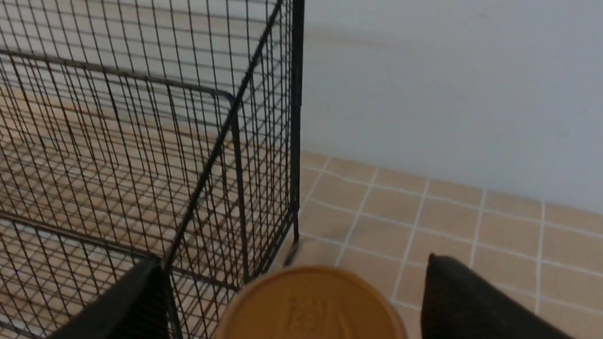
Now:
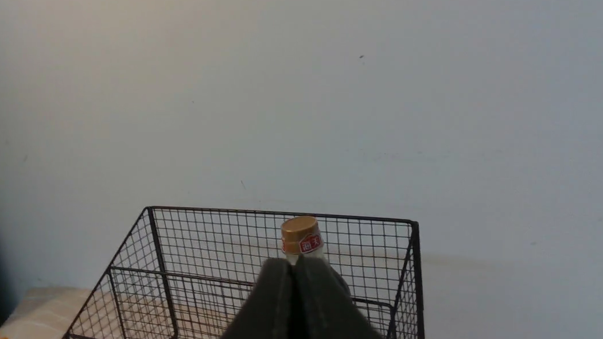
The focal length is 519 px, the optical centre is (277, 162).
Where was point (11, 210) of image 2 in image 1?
out of view
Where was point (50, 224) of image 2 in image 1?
out of view
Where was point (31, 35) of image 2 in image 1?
out of view
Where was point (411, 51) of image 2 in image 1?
out of view
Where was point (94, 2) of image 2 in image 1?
out of view
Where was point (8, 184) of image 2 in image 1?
out of view
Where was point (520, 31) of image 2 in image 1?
out of view
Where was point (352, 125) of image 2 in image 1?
out of view
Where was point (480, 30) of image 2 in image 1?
out of view
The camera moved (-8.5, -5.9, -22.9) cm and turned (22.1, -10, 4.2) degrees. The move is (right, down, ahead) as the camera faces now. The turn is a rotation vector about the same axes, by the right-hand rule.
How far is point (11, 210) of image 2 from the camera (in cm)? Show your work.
In image 1: out of view, so can't triangulate
Depth ≈ 111.7 cm
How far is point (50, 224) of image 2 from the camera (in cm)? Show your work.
In image 1: out of view, so can't triangulate
Depth ≈ 107.2 cm
